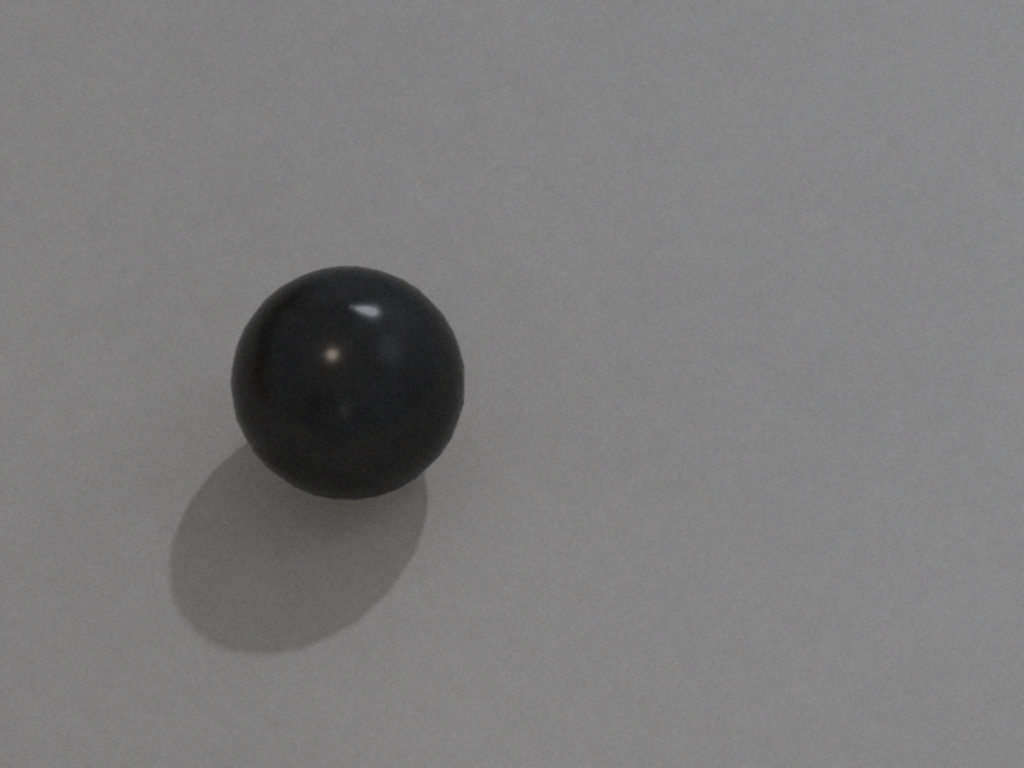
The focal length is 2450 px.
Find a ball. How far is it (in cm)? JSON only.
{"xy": [348, 382], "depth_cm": 39.7}
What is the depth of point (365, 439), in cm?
40.0
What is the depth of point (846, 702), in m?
0.400
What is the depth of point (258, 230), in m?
0.467
